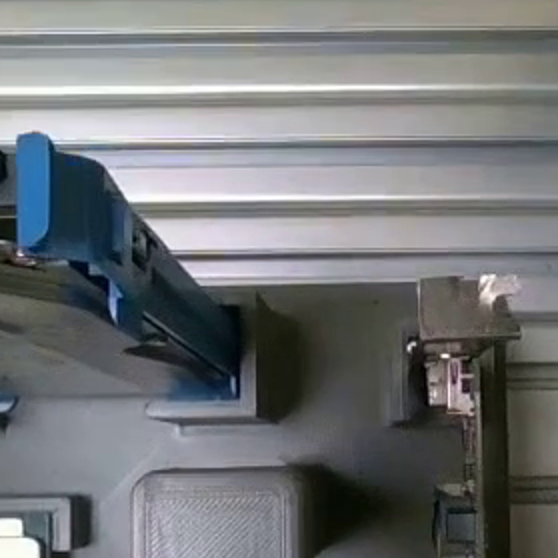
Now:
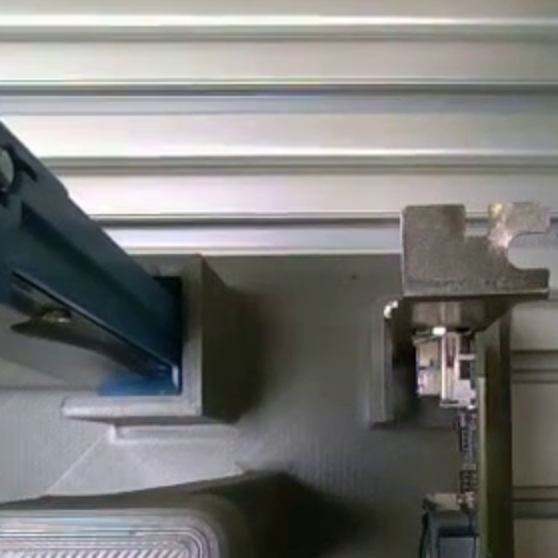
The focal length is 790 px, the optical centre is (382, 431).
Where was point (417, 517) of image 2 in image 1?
[429, 502]
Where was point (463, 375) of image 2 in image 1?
[464, 389]
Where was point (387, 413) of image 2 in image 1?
[404, 414]
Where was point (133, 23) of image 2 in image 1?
[192, 91]
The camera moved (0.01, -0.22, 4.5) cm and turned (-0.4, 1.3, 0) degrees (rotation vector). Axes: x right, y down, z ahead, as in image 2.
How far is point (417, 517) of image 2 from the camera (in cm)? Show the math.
In image 1: (429, 502)
Lens distortion: small
With the camera's turn undone = (429, 502) rotated by (0.4, -1.3, 0) degrees = (411, 496)
Parallax in y = 496 - 517 = -21 px
Pixels from centre = 496 - 431 = 65 px
Depth = (focal length × move down - pixels from centre × move ahead) / parallax = (790 × (-0.22) - 65 × 4.5) / (-21) = (-173.8 - 292.5) / (-21) = -466.3 / (-21) = 22.2 cm
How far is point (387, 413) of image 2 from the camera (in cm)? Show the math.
In image 1: (404, 414)
Lens distortion: small
With the camera's turn undone = (404, 414) rotated by (0.4, -1.3, 0) degrees = (386, 408)
Parallax in y = 408 - 413 = -5 px, too small to triangulate
Depth ≈ 18.2 cm
